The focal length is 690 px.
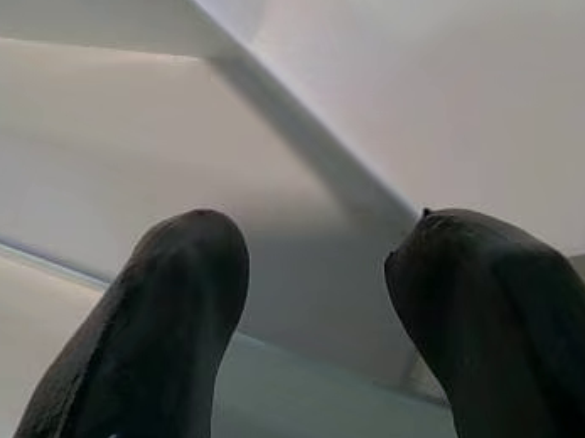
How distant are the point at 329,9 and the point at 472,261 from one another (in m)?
0.087

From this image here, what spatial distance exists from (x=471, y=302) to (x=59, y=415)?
4.2 cm

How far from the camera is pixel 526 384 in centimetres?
6.3

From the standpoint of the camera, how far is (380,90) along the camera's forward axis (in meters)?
0.133

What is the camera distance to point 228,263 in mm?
90

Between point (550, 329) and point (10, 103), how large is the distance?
15.2cm

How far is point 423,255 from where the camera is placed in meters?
0.084

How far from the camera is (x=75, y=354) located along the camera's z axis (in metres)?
0.064

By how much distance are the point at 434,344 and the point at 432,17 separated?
7.5cm

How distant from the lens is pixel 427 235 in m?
0.091

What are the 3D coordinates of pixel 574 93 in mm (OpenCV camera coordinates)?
(49, -22, 119)

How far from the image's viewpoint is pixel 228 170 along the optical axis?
14.1 centimetres

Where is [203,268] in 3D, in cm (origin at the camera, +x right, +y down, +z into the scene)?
(-1.1, 0.6, 8.8)

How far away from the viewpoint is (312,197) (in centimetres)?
12.9

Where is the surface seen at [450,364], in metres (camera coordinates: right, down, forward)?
(0.019, 0.017, 0.083)

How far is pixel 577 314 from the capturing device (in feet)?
0.255

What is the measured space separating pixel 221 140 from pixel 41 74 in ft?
0.209

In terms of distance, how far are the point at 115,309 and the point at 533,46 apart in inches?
3.70
